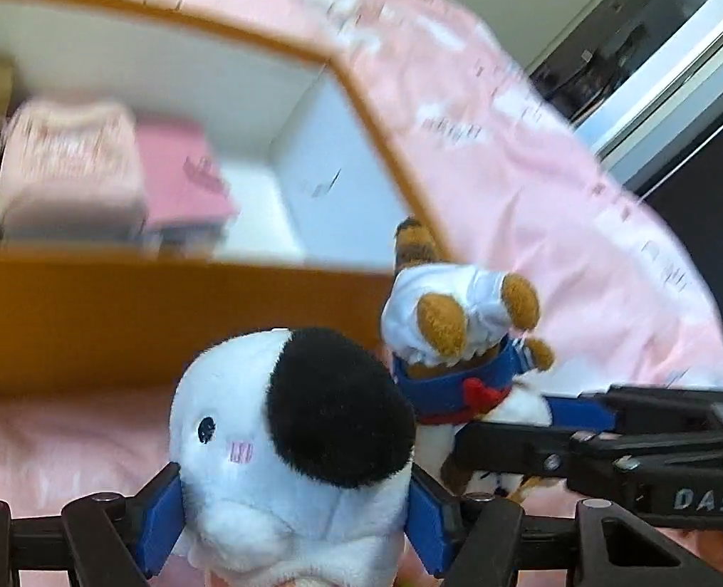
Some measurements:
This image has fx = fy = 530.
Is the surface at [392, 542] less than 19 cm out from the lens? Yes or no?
yes
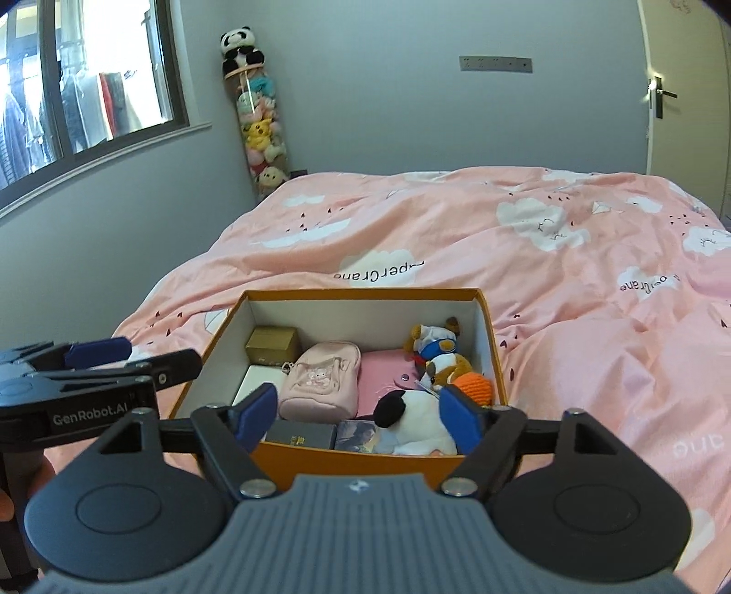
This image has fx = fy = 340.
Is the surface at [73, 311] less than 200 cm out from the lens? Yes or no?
yes
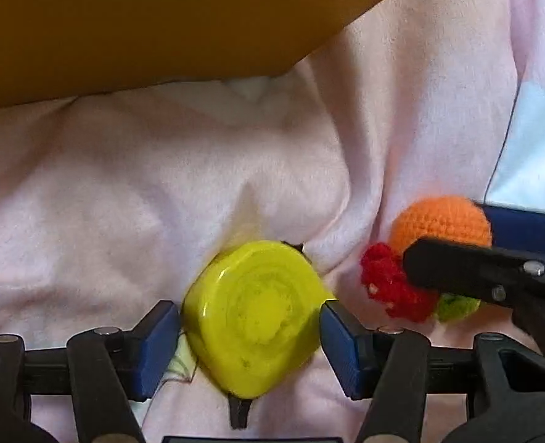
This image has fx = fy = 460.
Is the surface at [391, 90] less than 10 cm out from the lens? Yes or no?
no
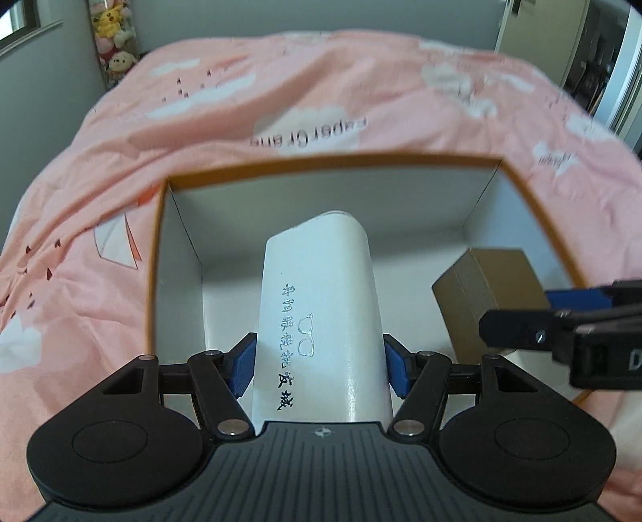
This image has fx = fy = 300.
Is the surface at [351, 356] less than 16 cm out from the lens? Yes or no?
yes
